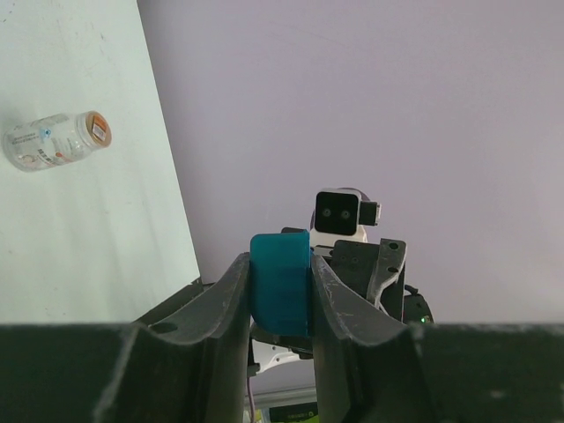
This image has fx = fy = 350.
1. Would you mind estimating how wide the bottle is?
49 millimeters.
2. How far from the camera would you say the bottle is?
348 millimeters.
